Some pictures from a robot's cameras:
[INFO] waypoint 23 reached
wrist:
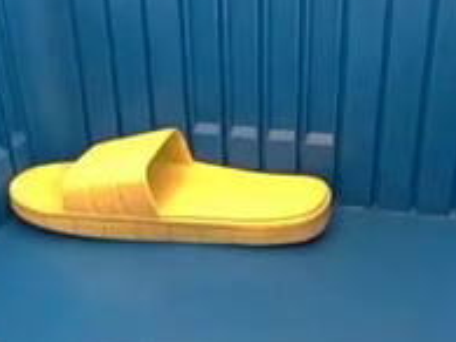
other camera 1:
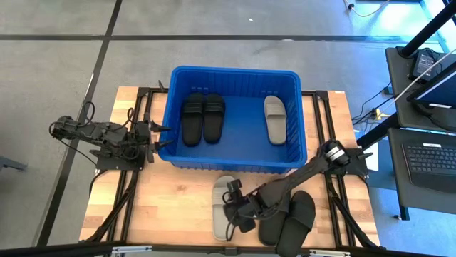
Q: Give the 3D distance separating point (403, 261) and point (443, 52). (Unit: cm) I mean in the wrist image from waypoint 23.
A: approximately 15 cm
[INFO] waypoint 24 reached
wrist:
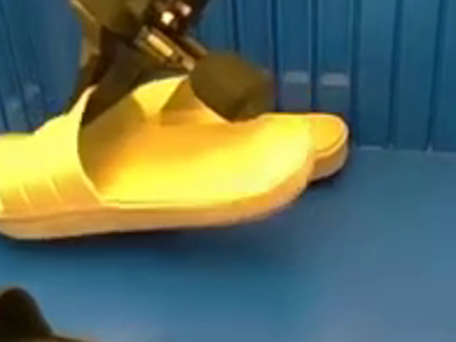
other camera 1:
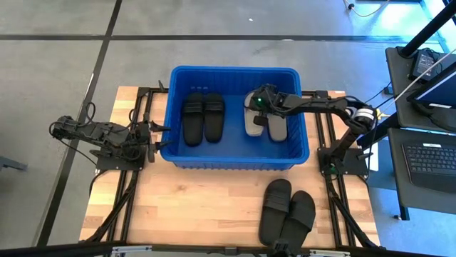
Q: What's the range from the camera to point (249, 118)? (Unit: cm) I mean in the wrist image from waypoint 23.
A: approximately 62 cm
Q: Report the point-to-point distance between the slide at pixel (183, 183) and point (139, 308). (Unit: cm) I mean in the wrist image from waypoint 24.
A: approximately 8 cm
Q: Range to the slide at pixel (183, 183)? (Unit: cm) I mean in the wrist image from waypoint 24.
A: approximately 45 cm
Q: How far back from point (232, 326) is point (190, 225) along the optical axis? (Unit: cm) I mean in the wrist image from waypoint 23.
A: approximately 8 cm
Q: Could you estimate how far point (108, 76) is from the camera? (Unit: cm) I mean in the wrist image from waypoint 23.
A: approximately 64 cm
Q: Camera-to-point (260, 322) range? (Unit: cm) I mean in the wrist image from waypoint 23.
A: approximately 49 cm
